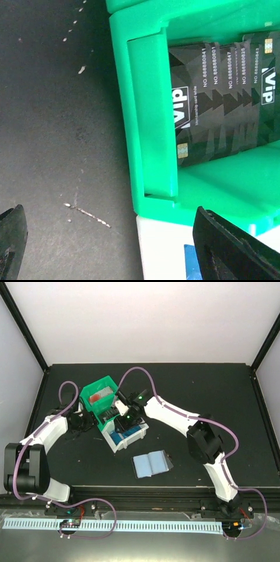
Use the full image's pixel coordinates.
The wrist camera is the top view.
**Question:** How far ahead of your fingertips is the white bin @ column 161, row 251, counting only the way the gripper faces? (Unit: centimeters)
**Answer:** about 3.0cm

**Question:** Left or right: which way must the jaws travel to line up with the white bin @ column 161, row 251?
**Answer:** right

